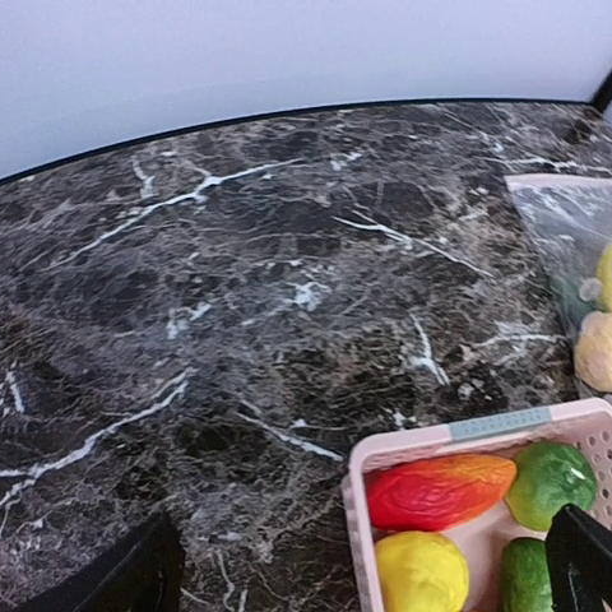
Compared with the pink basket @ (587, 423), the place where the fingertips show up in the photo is lower.
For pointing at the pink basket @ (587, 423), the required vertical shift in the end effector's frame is down.
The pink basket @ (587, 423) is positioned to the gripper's right.
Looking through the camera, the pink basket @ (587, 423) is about 30.1 cm away.
